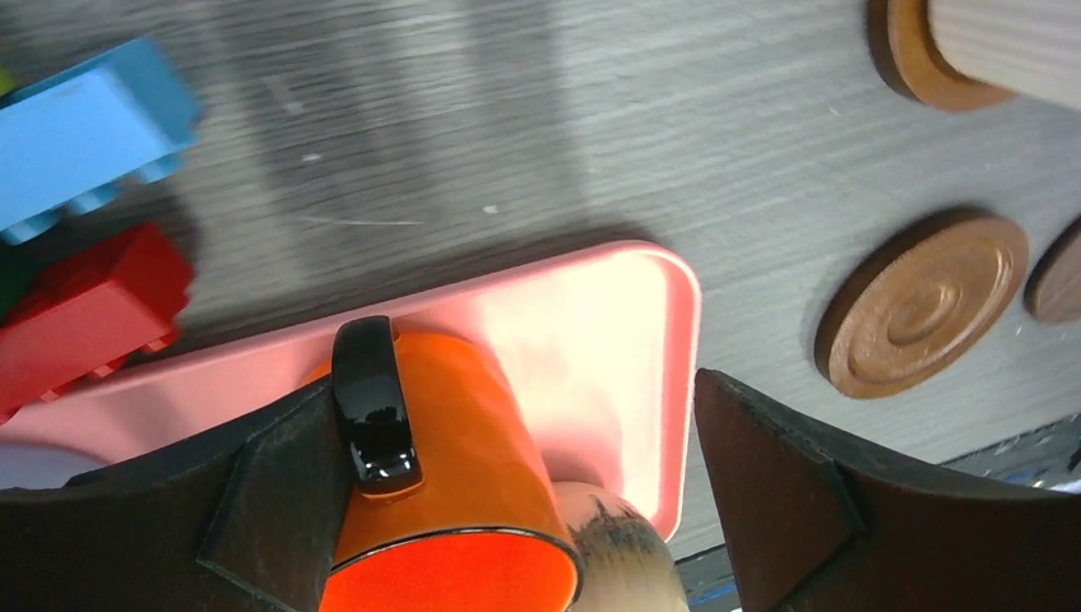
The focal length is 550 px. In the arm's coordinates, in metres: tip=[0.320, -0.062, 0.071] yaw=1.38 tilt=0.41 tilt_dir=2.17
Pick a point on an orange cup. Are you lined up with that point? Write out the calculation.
Orange cup: pixel (467, 446)
Spot straight below the gripper: (494, 292)
Offset right in the picture ≈ -0.020 m
Offset up in the picture ≈ -0.014 m
Picture right, in the arm's axes = (cos(yaw), sin(yaw)) = (cos(1.38), sin(1.38)) = (0.190, 0.982)
Picture up, in the arm's axes = (-sin(yaw), cos(yaw)) = (-0.982, 0.190)
Move = offset right · picture right + offset up · picture up = -0.020 · (0.190, 0.982) + (-0.014) · (-0.982, 0.190) = (0.010, -0.022) m
Target = tip + move = (0.320, -0.062) + (0.010, -0.022) = (0.330, -0.084) m
Length of the move = √(0.010² + (-0.022)²) = 0.024 m
Lined up (within 0.02 m)? 0.024 ≥ 0.02, so no
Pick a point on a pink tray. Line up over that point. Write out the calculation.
Pink tray: pixel (583, 318)
Spot straight below the gripper: (494, 292)
Offset right in the picture ≈ 0.037 m
Offset up in the picture ≈ -0.026 m
Picture right, in the arm's axes = (cos(yaw), sin(yaw)) = (cos(1.38), sin(1.38)) = (0.190, 0.982)
Picture up, in the arm's axes = (-sin(yaw), cos(yaw)) = (-0.982, 0.190)
Move = offset right · picture right + offset up · picture up = 0.037 · (0.190, 0.982) + (-0.026) · (-0.982, 0.190) = (0.033, 0.031) m
Target = tip + move = (0.320, -0.062) + (0.033, 0.031) = (0.353, -0.031) m
Length of the move = √(0.033² + 0.031²) = 0.045 m
Lined up before moving (within 0.02 m)? 0.045 ≥ 0.02, so no
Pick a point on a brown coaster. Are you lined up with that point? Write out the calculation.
Brown coaster: pixel (924, 296)
Spot straight below the gripper: (494, 292)
Offset right in the picture ≈ 0.213 m
Offset up in the picture ≈ -0.045 m
Picture right, in the arm's axes = (cos(yaw), sin(yaw)) = (cos(1.38), sin(1.38)) = (0.190, 0.982)
Picture up, in the arm's axes = (-sin(yaw), cos(yaw)) = (-0.982, 0.190)
Move = offset right · picture right + offset up · picture up = 0.213 · (0.190, 0.982) + (-0.045) · (-0.982, 0.190) = (0.085, 0.201) m
Target = tip + move = (0.320, -0.062) + (0.085, 0.201) = (0.405, 0.139) m
Length of the move = √(0.085² + 0.201²) = 0.218 m
Lined up (within 0.02 m)? 0.218 ≥ 0.02, so no
